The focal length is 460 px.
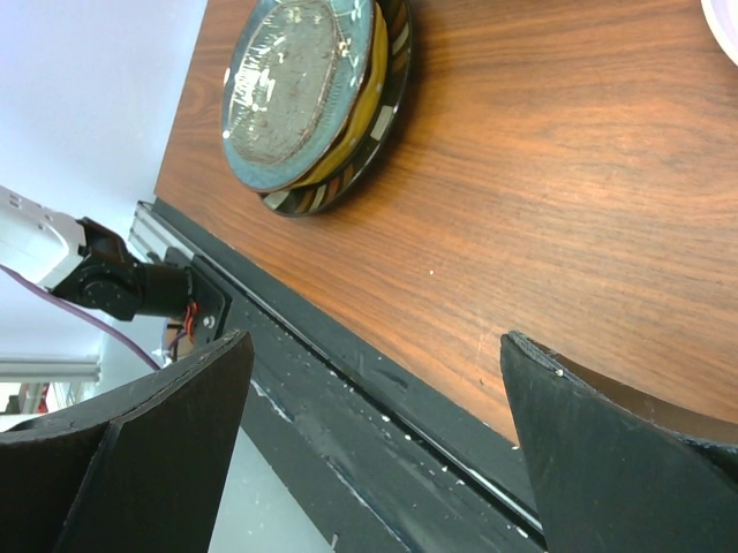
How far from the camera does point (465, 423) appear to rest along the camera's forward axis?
284mm

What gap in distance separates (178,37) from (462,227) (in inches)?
25.31

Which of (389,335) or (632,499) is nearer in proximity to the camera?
(632,499)

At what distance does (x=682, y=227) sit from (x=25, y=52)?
0.779 meters

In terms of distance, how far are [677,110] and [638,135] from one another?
0.064 feet

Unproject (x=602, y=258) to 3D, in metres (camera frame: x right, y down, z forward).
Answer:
(0.119, -0.013, 0.240)

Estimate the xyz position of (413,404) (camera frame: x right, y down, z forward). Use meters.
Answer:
(0.024, 0.084, 0.314)

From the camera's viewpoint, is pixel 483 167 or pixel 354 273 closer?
pixel 483 167

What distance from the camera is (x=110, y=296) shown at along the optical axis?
47.0cm

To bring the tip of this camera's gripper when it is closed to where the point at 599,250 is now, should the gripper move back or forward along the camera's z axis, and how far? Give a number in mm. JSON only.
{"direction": "forward", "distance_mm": 92}

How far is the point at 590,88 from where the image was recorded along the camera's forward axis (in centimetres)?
25.5

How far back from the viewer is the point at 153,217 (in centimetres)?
72.0

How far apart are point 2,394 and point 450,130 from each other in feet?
5.505

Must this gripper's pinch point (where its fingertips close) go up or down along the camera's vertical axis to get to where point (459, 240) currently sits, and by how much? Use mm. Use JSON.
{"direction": "up", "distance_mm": 47}

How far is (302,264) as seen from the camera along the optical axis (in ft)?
1.398

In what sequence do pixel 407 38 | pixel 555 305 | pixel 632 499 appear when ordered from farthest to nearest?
1. pixel 407 38
2. pixel 555 305
3. pixel 632 499

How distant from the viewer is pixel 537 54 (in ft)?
0.927

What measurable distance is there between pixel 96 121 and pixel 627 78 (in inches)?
28.46

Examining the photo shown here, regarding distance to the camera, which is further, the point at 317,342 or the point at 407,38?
the point at 317,342

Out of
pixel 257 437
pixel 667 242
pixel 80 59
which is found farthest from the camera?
pixel 80 59

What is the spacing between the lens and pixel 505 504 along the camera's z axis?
0.260 m

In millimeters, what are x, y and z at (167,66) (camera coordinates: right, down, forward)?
(-332, -343, 707)

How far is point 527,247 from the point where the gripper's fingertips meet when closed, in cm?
15.6

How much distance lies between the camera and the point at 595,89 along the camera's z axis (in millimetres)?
254

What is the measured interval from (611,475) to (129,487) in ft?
0.273

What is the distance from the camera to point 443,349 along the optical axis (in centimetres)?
30.3

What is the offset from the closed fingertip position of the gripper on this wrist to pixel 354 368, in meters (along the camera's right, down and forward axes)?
(-0.017, 0.049, 0.210)
